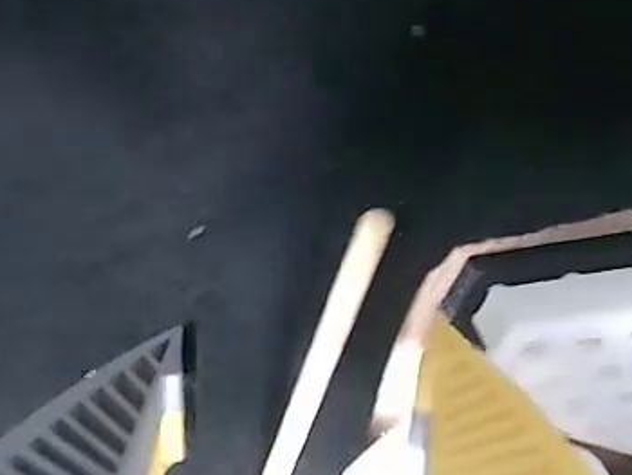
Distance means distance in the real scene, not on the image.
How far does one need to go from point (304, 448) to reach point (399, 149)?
77mm

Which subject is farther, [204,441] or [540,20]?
[204,441]

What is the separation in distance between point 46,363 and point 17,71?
65 millimetres

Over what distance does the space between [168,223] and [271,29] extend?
0.142ft

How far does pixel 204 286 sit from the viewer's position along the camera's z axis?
17.0cm

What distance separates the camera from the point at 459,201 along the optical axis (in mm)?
168

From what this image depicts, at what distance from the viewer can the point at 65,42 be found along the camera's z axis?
0.143 meters

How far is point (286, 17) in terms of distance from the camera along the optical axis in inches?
5.76

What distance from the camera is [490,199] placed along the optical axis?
0.555 ft

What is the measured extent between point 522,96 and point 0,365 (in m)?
0.121

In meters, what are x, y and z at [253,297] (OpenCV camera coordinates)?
(-0.013, 0.013, 0.173)

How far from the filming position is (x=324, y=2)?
0.146 m

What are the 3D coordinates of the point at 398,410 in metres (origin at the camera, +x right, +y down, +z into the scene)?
(0.019, 0.040, 0.193)

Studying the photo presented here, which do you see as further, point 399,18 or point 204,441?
point 204,441

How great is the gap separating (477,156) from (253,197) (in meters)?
0.044

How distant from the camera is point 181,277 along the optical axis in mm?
168

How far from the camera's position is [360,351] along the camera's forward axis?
183 millimetres

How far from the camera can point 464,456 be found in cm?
10.3

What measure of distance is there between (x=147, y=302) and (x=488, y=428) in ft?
0.279

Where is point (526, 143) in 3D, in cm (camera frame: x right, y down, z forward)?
(4.1, -1.8, 16.4)
